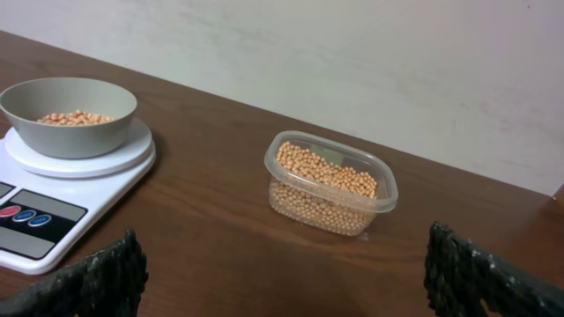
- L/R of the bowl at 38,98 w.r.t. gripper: Left
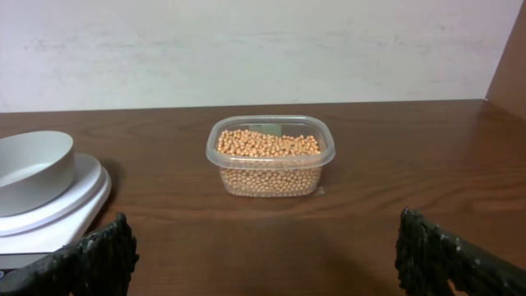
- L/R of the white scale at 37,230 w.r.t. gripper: Left
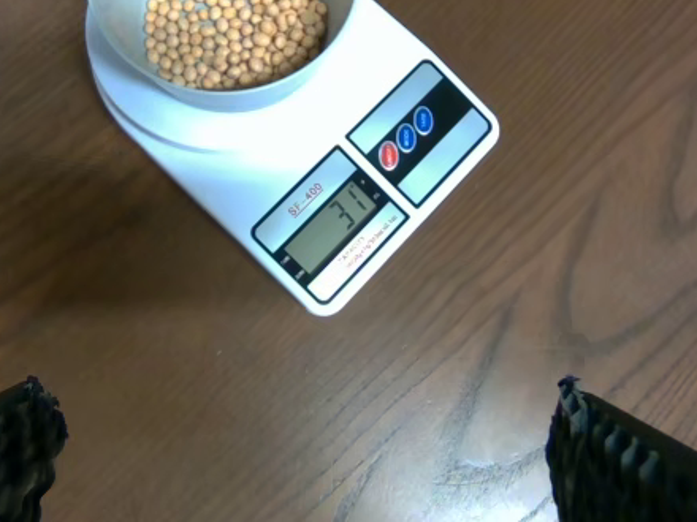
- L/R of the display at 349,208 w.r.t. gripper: Right
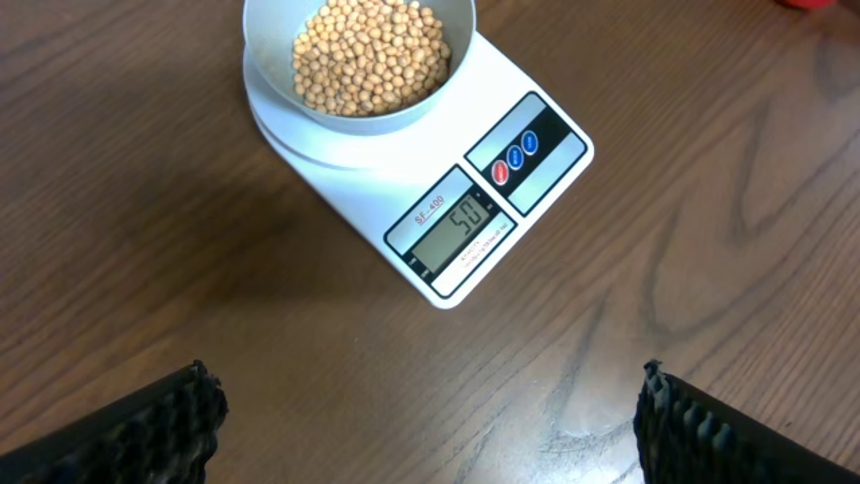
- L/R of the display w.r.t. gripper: Right
